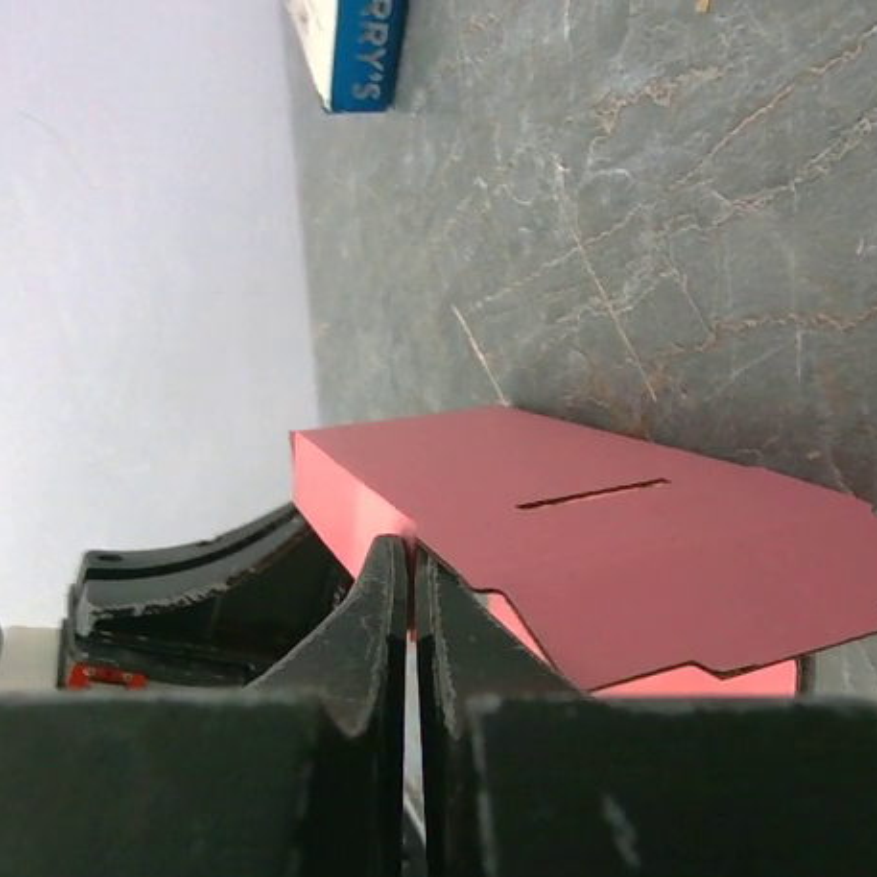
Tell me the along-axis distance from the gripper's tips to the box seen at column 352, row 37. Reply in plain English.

The gripper's remaining advance to be level with the box seen at column 352, row 37 is 27.0 centimeters.

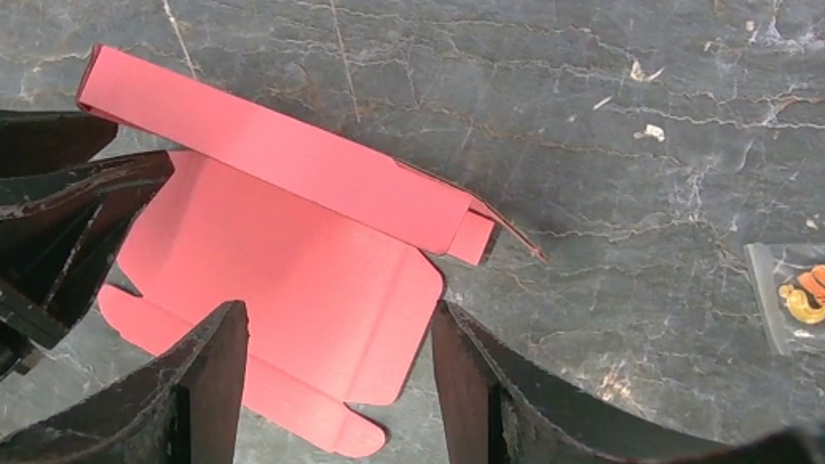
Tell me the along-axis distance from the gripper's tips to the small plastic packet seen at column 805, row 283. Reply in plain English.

The gripper's remaining advance to be level with the small plastic packet seen at column 805, row 283 is 4.7 centimeters.

